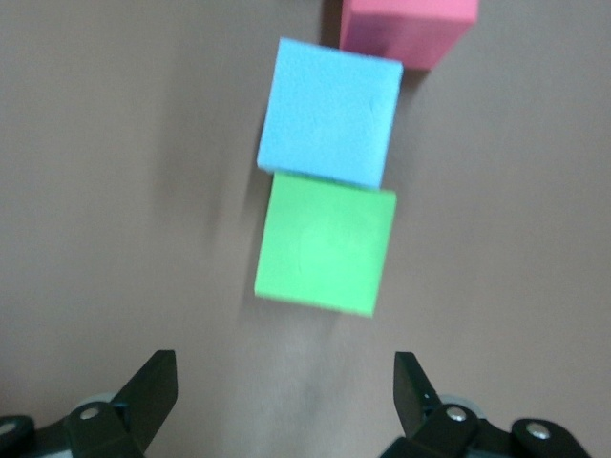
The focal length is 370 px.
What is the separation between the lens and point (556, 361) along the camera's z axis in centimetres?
25.1

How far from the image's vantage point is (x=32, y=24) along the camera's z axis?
0.740 feet

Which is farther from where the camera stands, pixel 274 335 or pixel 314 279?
pixel 274 335

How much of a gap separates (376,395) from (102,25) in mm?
296

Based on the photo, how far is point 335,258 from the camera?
18.2 cm

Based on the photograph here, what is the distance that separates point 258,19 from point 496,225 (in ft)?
0.660

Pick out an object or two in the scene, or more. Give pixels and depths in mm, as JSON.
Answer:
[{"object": "green block", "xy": [325, 250], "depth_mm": 181}, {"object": "light blue block", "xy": [329, 114], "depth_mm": 174}]

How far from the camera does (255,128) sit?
0.234 m

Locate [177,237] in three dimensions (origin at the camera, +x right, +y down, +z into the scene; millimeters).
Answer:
(-85, 3, 239)

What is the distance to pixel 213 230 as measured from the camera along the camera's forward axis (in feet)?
0.783

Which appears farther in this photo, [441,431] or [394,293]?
[394,293]

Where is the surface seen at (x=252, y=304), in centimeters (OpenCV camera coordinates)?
(-3.7, 4.7, 24.4)

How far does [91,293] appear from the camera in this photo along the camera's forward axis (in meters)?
0.241

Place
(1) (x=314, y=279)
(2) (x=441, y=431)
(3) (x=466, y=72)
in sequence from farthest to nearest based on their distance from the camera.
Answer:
(3) (x=466, y=72), (1) (x=314, y=279), (2) (x=441, y=431)

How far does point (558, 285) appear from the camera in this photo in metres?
0.246

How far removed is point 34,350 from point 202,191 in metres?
0.155

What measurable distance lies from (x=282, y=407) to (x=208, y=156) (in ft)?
0.573

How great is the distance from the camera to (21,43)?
226 millimetres
